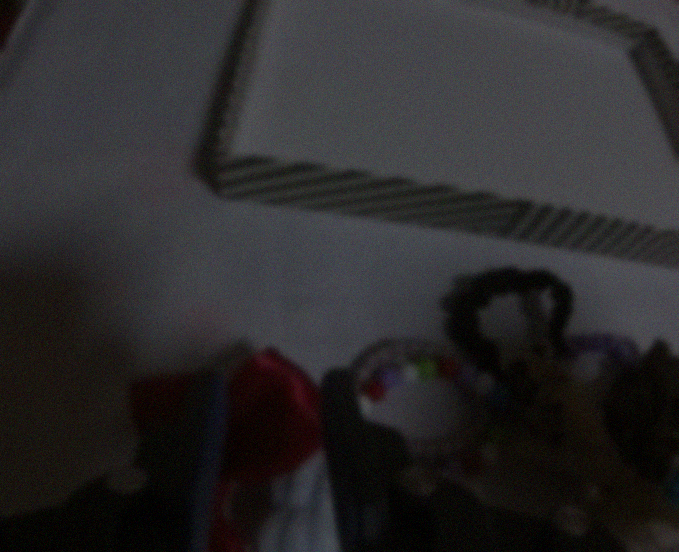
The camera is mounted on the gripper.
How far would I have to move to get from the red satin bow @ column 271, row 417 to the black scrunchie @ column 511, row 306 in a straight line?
13.6 cm
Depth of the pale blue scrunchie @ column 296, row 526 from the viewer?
15.9 cm
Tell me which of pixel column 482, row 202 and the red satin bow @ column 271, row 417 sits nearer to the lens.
the red satin bow @ column 271, row 417
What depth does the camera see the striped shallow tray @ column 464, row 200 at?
23.5 cm
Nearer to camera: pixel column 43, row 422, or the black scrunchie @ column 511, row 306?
pixel column 43, row 422
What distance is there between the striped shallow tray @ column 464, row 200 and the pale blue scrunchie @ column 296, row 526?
16.1 cm
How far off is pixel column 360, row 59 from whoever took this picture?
31.5 cm
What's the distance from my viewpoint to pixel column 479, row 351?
23.0 cm
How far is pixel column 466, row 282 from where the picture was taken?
25.1 cm
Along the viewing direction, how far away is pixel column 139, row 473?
7.7 cm
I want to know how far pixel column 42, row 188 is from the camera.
24.5 cm
